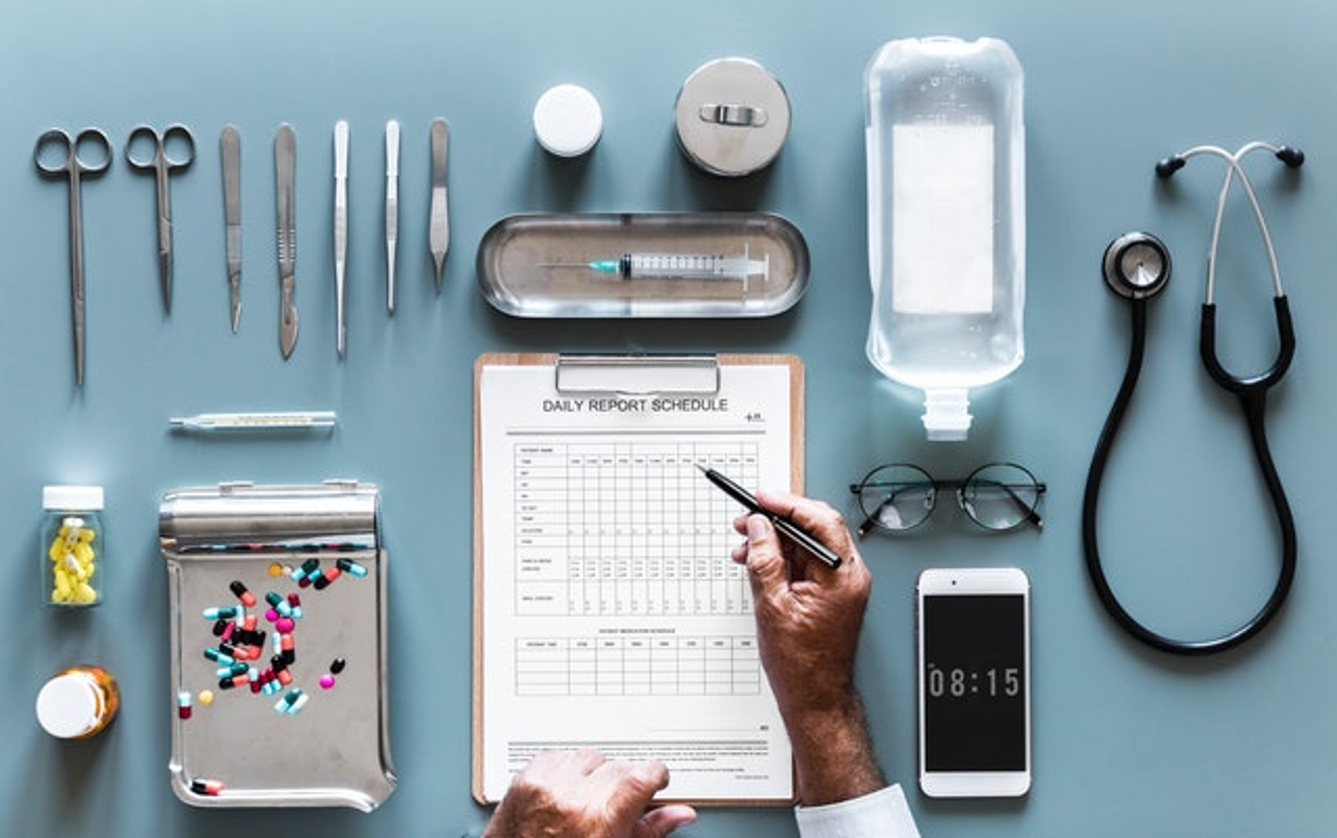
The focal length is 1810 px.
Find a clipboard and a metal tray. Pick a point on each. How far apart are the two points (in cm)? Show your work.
Clipboard: at (657, 621), depth ≈ 121.9 cm
Metal tray: at (613, 293), depth ≈ 121.1 cm
Offset in the image plane ≈ 22.2 cm
Depth offset = 121.9 - 121.1 = 0.8 cm
Straight-line distance = √(offset in the image plane² + depth offset²) = √(22.2² + 0.8²) = 22.2 cm
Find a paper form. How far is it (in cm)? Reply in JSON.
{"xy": [625, 579], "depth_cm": 122.0}
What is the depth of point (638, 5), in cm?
121.5
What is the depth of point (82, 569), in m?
1.206
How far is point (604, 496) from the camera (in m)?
1.219
